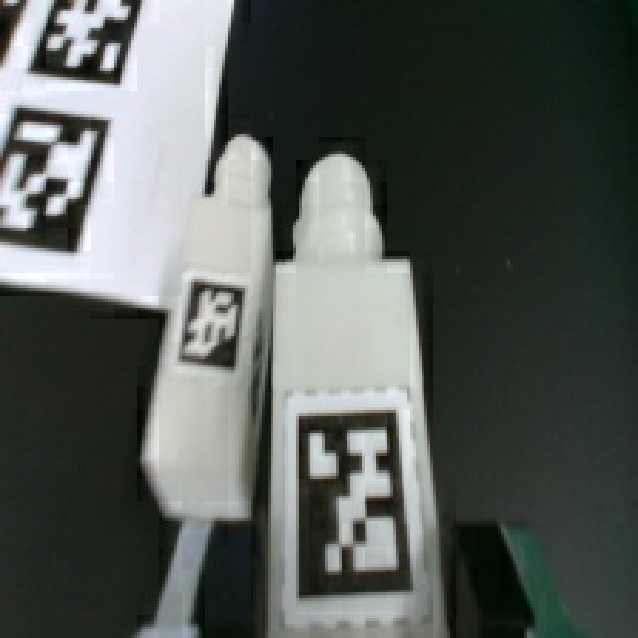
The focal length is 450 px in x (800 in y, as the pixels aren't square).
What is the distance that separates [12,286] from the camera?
0.19 m

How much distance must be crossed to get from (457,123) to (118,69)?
175 mm

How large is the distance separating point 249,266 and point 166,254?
2.20 inches

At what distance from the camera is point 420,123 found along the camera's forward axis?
0.23 meters

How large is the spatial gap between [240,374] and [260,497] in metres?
0.04

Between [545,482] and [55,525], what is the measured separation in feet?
0.61

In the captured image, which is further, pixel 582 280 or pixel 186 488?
pixel 582 280

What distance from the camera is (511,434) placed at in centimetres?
18.4

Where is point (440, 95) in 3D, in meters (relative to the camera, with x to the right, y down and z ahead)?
(0.061, -0.065, 0.238)

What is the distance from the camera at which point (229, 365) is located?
153 mm

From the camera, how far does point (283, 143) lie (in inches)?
8.72

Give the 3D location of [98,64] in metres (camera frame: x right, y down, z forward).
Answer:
(-0.117, -0.073, 0.234)

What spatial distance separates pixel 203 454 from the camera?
14.5 centimetres

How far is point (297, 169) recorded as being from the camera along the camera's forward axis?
21.8 cm

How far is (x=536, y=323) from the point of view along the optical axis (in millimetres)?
200

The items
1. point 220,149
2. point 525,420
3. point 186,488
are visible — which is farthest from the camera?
point 220,149

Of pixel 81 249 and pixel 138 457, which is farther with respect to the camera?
pixel 81 249

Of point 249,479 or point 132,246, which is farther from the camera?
point 132,246

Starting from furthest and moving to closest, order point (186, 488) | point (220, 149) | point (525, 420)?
point (220, 149) → point (525, 420) → point (186, 488)

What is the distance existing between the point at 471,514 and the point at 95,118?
20.2cm

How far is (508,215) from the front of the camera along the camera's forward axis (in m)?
0.22

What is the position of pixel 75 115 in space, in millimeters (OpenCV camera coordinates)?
(-123, -55, 223)
